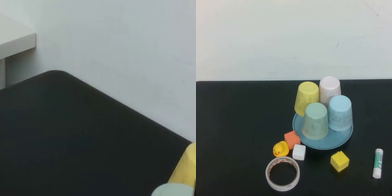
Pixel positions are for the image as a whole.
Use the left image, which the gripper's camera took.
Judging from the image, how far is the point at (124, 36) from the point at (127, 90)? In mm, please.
About 96 mm, straight-line.
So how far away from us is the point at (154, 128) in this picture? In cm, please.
It's roughly 75 cm from the lens.
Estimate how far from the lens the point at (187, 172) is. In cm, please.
The camera is 50 cm from the point at (187, 172).
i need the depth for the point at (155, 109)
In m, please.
About 0.78 m.
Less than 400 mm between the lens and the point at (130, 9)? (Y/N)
N
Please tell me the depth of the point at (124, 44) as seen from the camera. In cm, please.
The depth is 77 cm.
